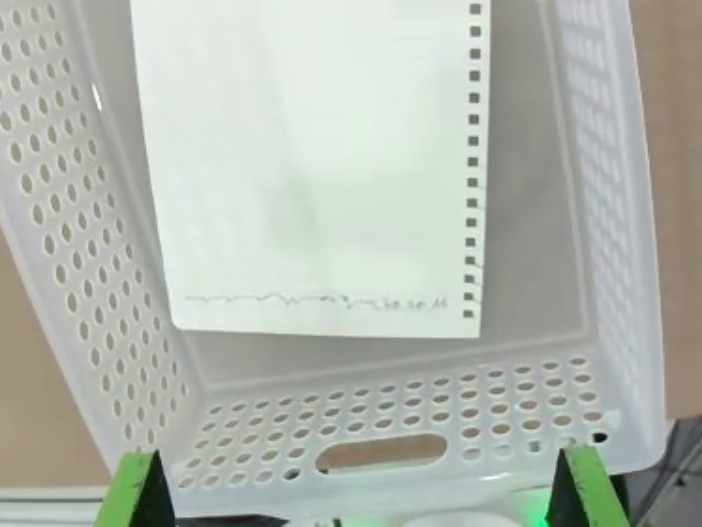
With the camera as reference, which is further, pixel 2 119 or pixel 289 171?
pixel 289 171

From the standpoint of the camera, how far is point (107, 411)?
254 mm

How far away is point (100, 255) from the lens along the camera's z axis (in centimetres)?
26.8

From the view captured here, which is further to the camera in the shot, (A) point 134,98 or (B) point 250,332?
(B) point 250,332

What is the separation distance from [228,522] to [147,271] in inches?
13.00

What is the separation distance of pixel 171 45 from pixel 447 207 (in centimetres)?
12.9

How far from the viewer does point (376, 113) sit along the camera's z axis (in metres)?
0.260

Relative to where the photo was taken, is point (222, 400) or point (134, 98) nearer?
point (134, 98)

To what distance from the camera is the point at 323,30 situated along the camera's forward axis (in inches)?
9.81

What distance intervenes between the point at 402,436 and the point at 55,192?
167mm

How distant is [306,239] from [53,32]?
13.7cm

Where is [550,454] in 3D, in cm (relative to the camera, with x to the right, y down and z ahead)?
(7.2, 7.0, 23.4)

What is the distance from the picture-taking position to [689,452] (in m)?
1.339

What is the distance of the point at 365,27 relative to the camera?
24.7 centimetres

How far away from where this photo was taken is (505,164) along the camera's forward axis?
26.3cm

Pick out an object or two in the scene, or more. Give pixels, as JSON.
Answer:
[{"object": "white mesh basket", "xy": [0, 182]}]

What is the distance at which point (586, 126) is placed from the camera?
0.231 m

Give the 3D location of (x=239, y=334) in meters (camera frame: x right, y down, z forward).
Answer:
(-0.052, 0.033, 0.313)
